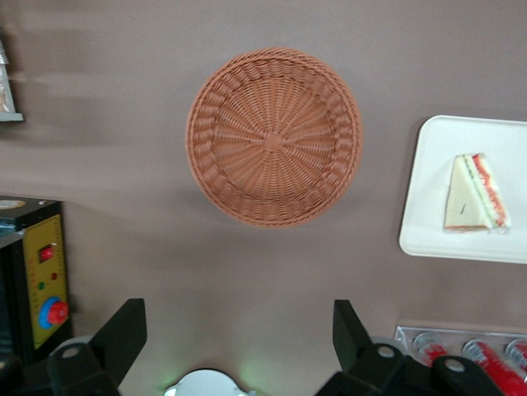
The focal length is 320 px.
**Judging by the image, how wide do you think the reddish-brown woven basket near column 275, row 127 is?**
roughly 28.7 cm

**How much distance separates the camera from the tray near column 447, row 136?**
Maybe 57.3 cm.

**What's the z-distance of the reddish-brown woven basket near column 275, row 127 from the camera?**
56.0 cm from the camera.

